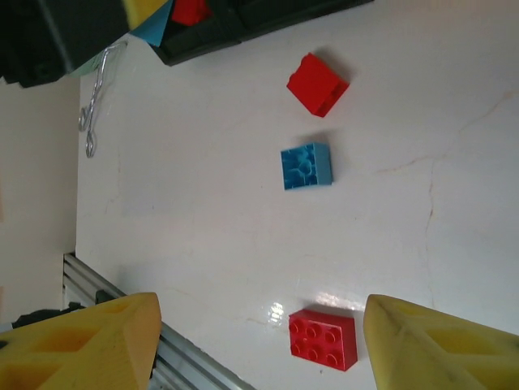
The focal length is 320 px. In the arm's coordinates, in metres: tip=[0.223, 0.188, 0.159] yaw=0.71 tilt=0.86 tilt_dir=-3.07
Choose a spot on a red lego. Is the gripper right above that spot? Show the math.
Red lego: pixel (323, 339)
Spot straight below the gripper: (421, 249)
Gap right in the picture ≈ -0.061 m
Gap up in the picture ≈ -0.071 m
Picture right, in the arm's axes = (cos(yaw), sin(yaw)) = (cos(0.71), sin(0.71)) = (0.758, 0.652)
Picture up, in the arm's axes = (-sin(yaw), cos(yaw)) = (-0.652, 0.758)
Move = gap right · picture right + gap up · picture up = -0.061 · (0.758, 0.652) + (-0.071) · (-0.652, 0.758) = (0.000, -0.094) m
New position = tip + move = (0.223, 0.188) + (0.000, -0.094) = (0.223, 0.094) m
Distance to move = √(0.000² + (-0.094)²) = 0.094 m
Lined up (within 0.02 m)? 0.094 ≥ 0.02, so no
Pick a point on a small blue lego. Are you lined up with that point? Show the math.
Small blue lego: pixel (306, 166)
Spot straight below the gripper: (421, 249)
Gap right in the picture ≈ -0.079 m
Gap up in the picture ≈ 0.056 m
Picture right, in the arm's axes = (cos(yaw), sin(yaw)) = (cos(0.71), sin(0.71)) = (0.758, 0.652)
Picture up, in the arm's axes = (-sin(yaw), cos(yaw)) = (-0.652, 0.758)
Move = gap right · picture right + gap up · picture up = -0.079 · (0.758, 0.652) + 0.056 · (-0.652, 0.758) = (-0.096, -0.009) m
New position = tip + move = (0.223, 0.188) + (-0.096, -0.009) = (0.127, 0.179) m
Distance to move = √((-0.096)² + (-0.009)²) = 0.096 m
Lined up (within 0.02 m)? 0.096 ≥ 0.02, so no
